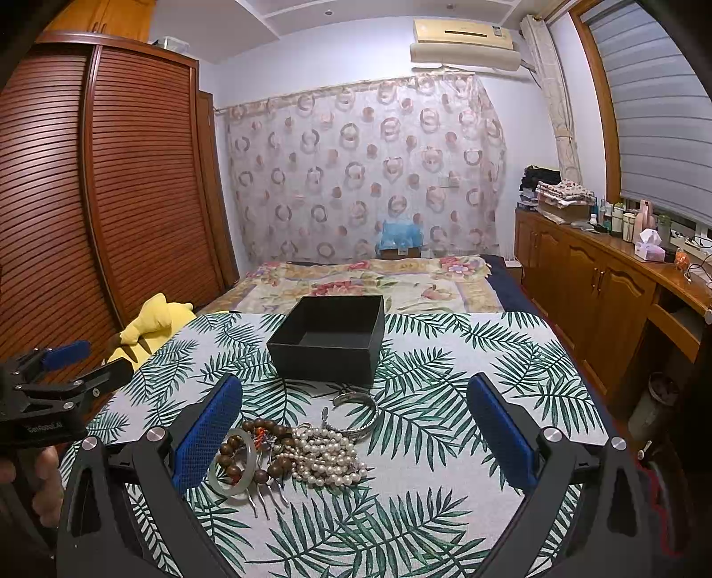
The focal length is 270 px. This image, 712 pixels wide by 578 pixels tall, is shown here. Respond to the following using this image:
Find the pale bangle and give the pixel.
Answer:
(234, 463)

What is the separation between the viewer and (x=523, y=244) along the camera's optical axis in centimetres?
183.4

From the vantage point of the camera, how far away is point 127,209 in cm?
77.0

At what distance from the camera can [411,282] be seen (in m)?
1.29

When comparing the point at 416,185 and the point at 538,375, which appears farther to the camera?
the point at 416,185

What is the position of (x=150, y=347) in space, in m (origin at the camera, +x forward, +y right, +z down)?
(0.635, -0.602, 0.139)

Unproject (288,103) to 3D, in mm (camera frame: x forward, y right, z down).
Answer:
(1794, -549, -1624)

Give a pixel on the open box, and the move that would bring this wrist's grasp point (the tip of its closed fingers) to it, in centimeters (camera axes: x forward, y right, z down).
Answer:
[329,338], offset (28.3, -3.9, 2.2)

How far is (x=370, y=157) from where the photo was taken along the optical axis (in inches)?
76.27

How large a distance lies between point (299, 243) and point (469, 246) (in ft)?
4.71

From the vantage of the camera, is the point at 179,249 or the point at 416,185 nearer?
the point at 179,249

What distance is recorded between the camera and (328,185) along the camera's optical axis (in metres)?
2.07

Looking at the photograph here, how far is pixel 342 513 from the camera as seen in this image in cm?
17.8

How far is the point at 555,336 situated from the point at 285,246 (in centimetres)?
227.1

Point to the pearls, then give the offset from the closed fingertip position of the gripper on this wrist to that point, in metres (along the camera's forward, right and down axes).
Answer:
(325, 458), offset (0.084, -0.027, 0.104)

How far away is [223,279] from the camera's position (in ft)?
4.86

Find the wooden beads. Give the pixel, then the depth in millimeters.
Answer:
(263, 445), 241 millimeters

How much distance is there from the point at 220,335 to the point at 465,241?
2.03 metres

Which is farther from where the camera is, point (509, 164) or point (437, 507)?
point (509, 164)

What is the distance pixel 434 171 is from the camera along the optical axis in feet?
6.25

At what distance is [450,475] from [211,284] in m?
1.48

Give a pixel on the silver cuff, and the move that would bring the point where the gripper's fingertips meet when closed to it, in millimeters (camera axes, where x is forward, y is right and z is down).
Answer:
(354, 411), offset (155, -2, 86)
